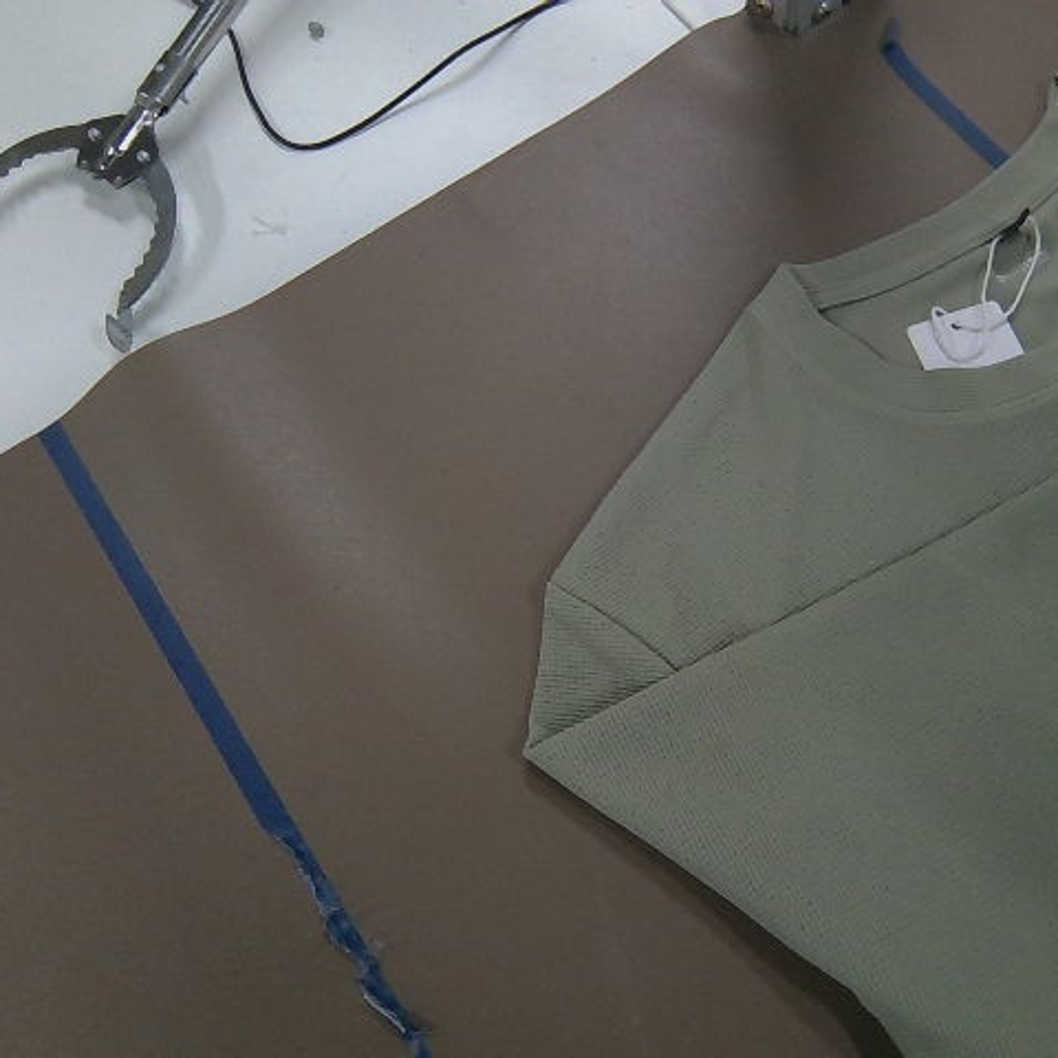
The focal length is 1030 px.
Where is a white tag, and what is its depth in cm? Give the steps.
Pixel: (962, 342)
Opposite edges: (919, 352), (1010, 327)
Size in the image = sqrt((1010 - 919)^2 + (352 - 327)^2) = 94 px
Physical size ≈ 4.0 cm
Distance from the camera = focal length * physical size / size in the image = 1030 * 4.0 / 94 = 43.8 cm
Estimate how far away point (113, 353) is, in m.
0.551
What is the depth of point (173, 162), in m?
0.597
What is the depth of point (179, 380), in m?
0.425
